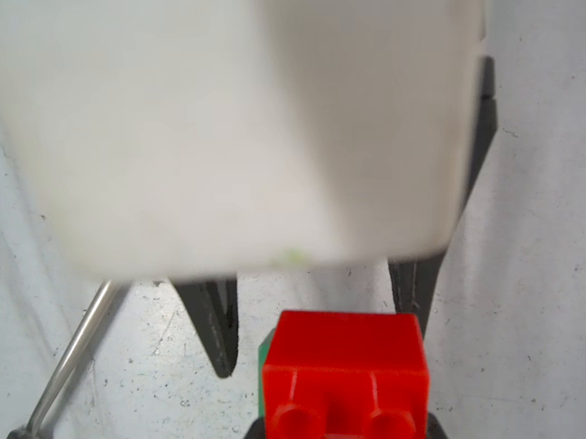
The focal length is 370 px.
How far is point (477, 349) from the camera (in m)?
0.19
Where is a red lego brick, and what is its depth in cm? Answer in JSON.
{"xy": [347, 380], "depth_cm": 7.4}
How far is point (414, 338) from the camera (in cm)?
8.3
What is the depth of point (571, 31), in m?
0.18
